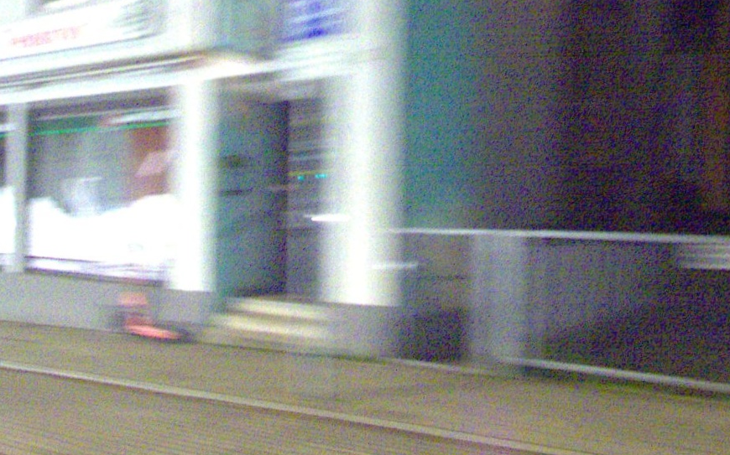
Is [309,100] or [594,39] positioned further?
[594,39]

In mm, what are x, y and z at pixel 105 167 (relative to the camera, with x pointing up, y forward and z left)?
(826, 11453, 3658)

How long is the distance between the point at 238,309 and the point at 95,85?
3714 millimetres

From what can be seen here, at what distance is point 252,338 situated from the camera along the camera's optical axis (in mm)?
9698

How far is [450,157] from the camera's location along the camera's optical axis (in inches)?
398

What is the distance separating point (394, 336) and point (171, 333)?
9.23 feet

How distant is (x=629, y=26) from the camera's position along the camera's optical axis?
1545 cm

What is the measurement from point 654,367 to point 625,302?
2351 millimetres

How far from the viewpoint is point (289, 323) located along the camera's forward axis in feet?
32.8

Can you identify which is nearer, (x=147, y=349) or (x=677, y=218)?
(x=147, y=349)

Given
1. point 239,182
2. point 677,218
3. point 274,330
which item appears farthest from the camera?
point 677,218

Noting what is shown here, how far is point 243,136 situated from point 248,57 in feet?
4.61

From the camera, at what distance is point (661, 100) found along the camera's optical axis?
1853 centimetres

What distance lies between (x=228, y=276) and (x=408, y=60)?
345cm

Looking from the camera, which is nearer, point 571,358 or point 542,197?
point 571,358

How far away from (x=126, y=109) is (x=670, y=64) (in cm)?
1243

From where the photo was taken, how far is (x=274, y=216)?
1122cm

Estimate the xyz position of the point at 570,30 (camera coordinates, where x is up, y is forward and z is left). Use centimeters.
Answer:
(294, 1340, -309)

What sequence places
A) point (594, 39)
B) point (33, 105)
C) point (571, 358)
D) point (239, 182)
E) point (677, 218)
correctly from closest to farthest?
point (571, 358)
point (239, 182)
point (33, 105)
point (594, 39)
point (677, 218)

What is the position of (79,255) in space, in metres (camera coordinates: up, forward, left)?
(-0.39, 11.65, 4.12)

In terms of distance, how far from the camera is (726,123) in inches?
1454

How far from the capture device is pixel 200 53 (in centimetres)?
1008

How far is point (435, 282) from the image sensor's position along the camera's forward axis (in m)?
9.86
